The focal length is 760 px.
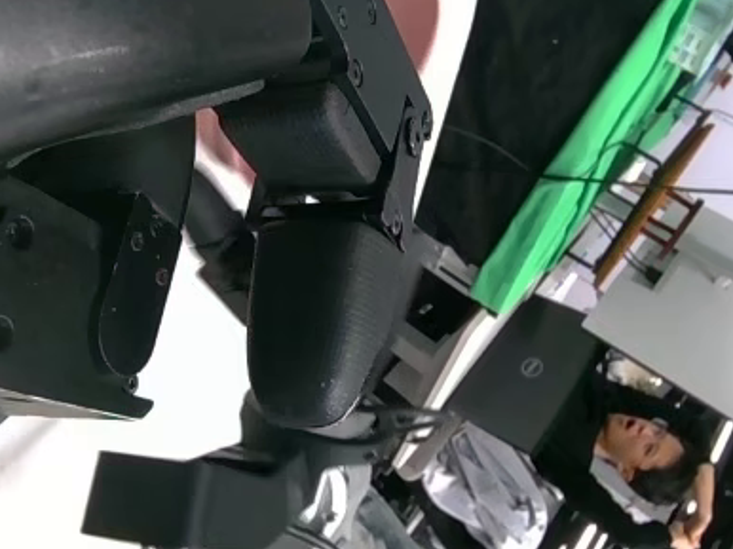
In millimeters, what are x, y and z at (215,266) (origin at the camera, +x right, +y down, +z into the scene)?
(-72, -4, 355)

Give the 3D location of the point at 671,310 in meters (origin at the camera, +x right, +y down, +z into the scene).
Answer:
(0.622, 0.073, 1.575)

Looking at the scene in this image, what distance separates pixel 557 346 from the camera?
62.70 inches

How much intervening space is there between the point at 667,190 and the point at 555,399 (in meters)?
0.514

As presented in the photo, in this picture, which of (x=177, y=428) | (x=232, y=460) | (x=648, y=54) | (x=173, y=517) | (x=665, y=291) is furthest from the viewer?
(x=665, y=291)

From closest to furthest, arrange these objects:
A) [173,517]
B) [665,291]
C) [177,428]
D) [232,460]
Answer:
1. [173,517]
2. [232,460]
3. [177,428]
4. [665,291]

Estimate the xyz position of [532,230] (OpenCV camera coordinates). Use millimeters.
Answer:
(248, -66, 1146)

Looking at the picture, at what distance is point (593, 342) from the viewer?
5.188ft

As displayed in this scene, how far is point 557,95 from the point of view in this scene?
0.995 m

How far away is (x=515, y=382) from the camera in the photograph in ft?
5.181

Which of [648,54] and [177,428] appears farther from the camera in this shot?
[648,54]

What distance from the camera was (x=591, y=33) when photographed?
92.3 centimetres

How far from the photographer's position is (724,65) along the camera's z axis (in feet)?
5.420

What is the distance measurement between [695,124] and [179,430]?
1.069 meters

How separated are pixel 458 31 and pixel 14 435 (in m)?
0.485

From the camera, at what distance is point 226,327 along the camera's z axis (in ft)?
1.962

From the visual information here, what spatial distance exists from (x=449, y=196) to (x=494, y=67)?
23.8cm

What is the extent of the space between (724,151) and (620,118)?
120.4 cm

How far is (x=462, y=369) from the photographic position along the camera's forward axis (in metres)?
1.560

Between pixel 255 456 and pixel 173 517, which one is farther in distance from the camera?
pixel 255 456

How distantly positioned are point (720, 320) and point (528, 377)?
407mm

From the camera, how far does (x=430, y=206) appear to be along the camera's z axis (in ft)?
4.020
